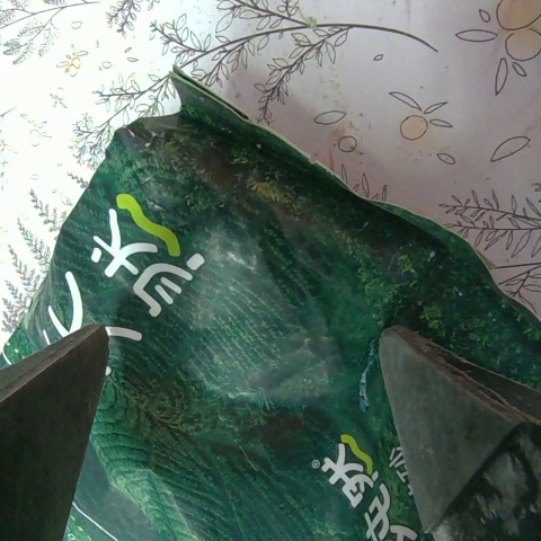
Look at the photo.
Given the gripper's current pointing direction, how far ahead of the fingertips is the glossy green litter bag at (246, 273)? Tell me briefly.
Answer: About 10 mm.
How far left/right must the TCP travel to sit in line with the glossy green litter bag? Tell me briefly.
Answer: Best guess: 1 mm right.
